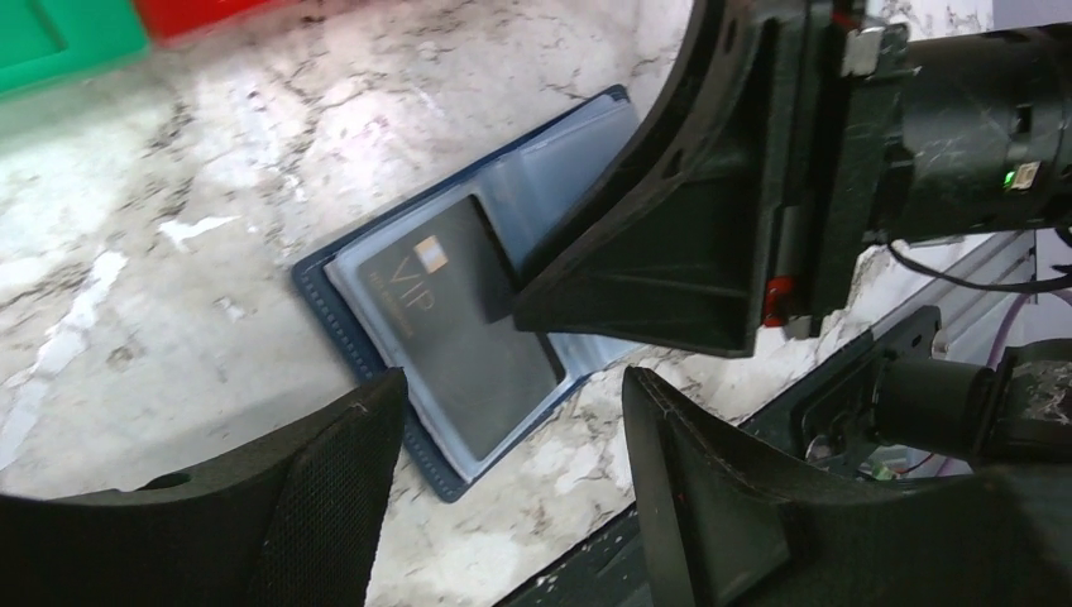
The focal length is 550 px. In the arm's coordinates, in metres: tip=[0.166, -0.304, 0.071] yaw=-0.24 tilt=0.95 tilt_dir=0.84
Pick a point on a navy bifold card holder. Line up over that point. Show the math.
Navy bifold card holder: pixel (407, 287)
Spot straight below the gripper: (435, 354)
Error right in the image ≈ -0.010 m
Error up in the image ≈ 0.024 m
Image right, in the arm's axes = (cos(yaw), sin(yaw)) = (cos(-0.24), sin(-0.24)) = (0.971, -0.238)
Image up, in the arm's axes = (-sin(yaw), cos(yaw)) = (0.238, 0.971)
Move = error right × image right + error up × image up = -0.010 × (0.971, -0.238) + 0.024 × (0.238, 0.971) = (-0.004, 0.026) m
Target = tip + move = (0.166, -0.304) + (-0.004, 0.026) = (0.162, -0.278) m
Distance to move = √((-0.004)² + 0.026²) = 0.026 m
Already lined up (within 0.02 m)? 0.026 ≥ 0.02, so no
